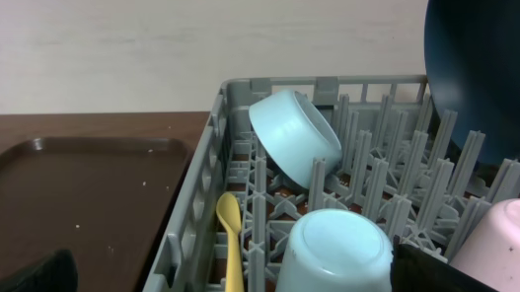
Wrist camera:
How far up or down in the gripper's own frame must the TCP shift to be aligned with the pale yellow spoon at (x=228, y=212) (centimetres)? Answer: 11.5 centimetres down
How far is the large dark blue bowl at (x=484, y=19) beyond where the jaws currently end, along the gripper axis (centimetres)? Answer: about 28.5 centimetres
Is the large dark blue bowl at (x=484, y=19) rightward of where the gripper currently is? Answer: yes
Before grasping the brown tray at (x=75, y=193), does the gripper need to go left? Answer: yes
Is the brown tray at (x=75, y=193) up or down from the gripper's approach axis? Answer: down
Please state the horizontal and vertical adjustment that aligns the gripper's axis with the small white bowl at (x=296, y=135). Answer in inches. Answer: 2.6 inches to the right, then 1.6 inches down
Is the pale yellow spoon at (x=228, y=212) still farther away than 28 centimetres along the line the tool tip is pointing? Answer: no
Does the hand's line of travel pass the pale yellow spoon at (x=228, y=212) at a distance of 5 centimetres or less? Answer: no
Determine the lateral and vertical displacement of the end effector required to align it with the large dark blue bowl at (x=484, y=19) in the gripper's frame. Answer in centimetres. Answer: 26.2 centimetres to the right, then 6.5 centimetres up
